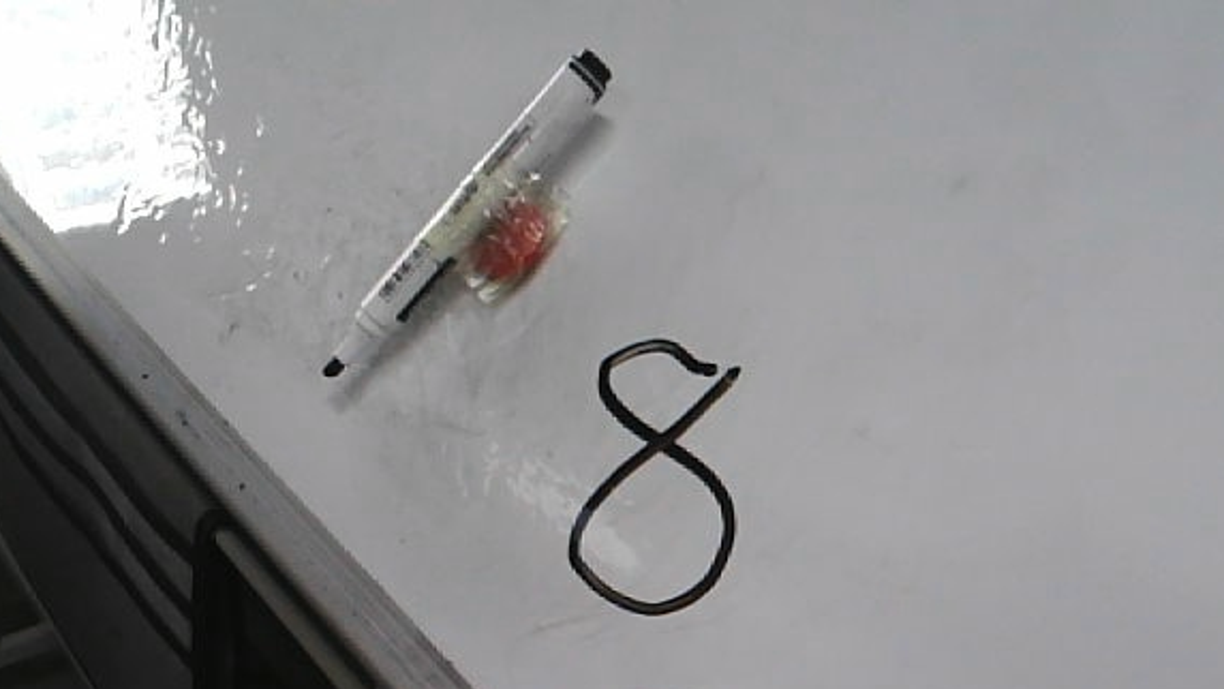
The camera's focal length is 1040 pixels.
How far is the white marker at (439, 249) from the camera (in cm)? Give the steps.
Actual size ≈ 14.2 cm
Endpoints: (330, 376), (601, 62)
Size in the image = sqrt((601 - 330)^2 + (376 - 62)^2) = 415 px
Distance = focal length * actual size / size in the image = 1040 * 14.2 / 415 = 35.6 cm
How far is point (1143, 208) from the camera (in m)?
0.273
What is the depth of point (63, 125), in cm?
49.1
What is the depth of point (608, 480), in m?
0.317
